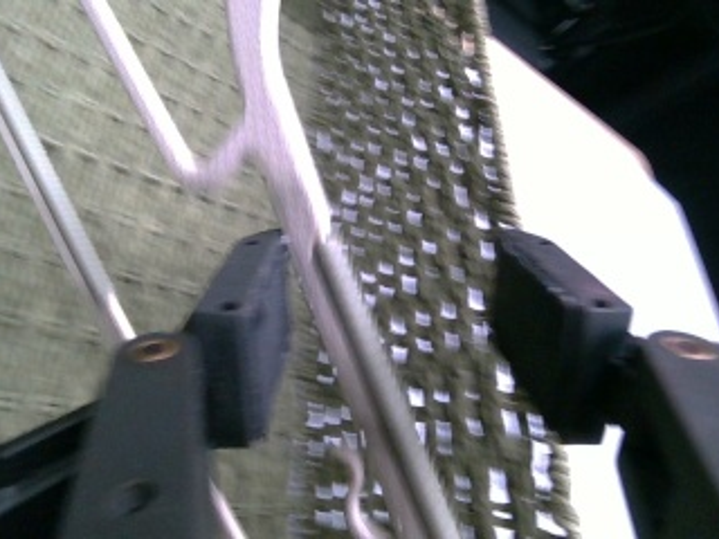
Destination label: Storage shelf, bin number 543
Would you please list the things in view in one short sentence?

In view are dark gripper fingers, pale pinkish and metallic bars, a green woven fabric with an open-weave strip, a white surface and a dark background.

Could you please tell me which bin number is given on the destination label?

The destination label gives bin number 543.

Estimate the distance between the camera and the surface at (115, 322).

~17.7 cm

Tell me how far it is between the surface at (322, 72) and the point at (414, 135).

~11.9 cm

Depth estimate for the surface at (93, 61), please.

~20.8 cm

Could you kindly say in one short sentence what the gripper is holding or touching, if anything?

A pale pinkish bar lies between its open fingers, but I can't tell whether they are touching it.

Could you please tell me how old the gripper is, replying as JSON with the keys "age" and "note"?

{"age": null, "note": "The gripper's age can't be told from the photo."}

